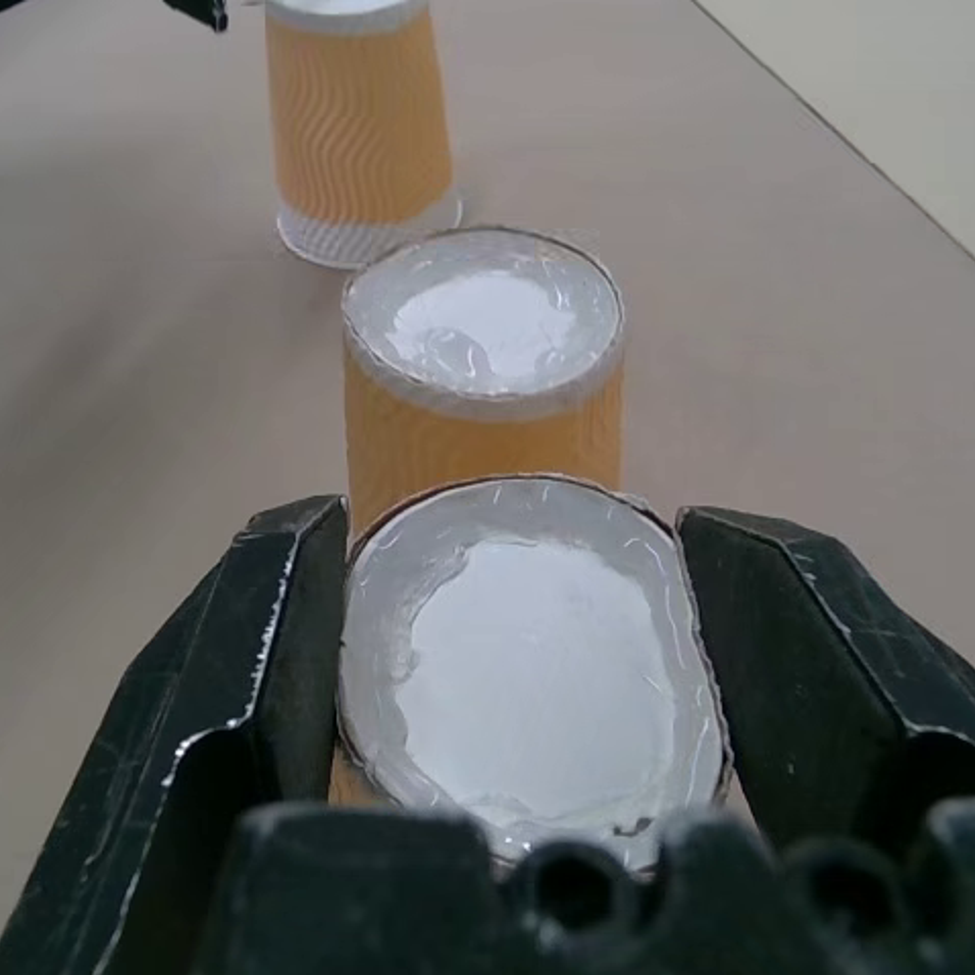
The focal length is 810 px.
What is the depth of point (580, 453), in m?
0.15
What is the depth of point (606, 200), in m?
0.35
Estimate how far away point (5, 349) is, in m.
0.28
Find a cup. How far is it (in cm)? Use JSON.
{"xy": [357, 111], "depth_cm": 25.6}
